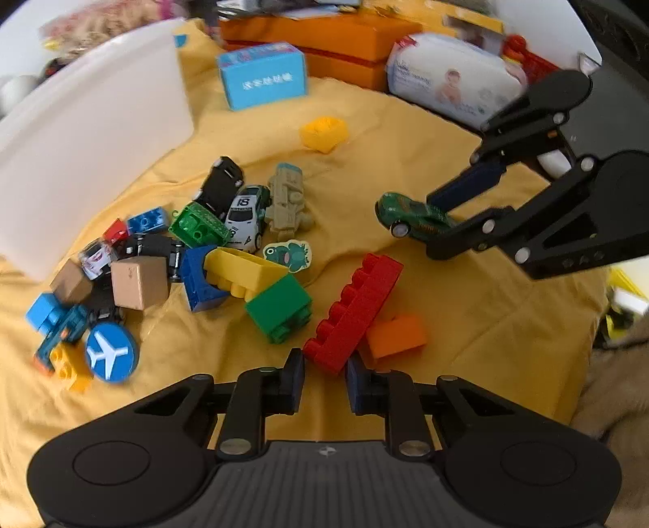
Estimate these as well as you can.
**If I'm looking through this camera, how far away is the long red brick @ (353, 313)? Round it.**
Roughly 14 centimetres.

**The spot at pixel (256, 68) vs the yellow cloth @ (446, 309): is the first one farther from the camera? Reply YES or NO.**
YES.

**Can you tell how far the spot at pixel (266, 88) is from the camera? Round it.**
Roughly 29 centimetres.

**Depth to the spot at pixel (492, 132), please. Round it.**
Roughly 14 centimetres.

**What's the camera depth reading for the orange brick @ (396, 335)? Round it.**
Roughly 15 centimetres.

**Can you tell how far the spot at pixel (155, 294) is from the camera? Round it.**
Roughly 17 centimetres.

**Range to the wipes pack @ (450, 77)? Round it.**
Roughly 25 centimetres.

